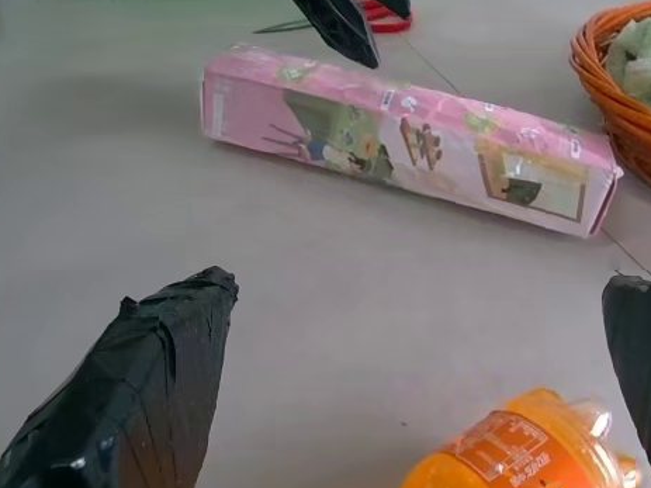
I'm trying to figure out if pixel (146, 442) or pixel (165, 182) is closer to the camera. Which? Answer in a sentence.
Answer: That would be pixel (146, 442).
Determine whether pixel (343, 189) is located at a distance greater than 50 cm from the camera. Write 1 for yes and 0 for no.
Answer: 0
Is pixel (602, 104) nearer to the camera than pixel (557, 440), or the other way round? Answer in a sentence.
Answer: It looks like pixel (557, 440) is nearer.
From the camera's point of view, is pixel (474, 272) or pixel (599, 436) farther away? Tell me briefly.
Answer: Pixel (474, 272), I'd say.
